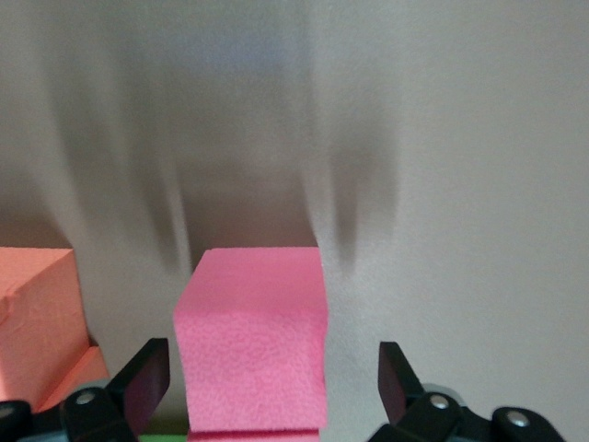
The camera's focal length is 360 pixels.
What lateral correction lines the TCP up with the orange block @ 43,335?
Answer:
4.3 in left.
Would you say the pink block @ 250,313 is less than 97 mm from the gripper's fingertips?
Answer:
Yes.
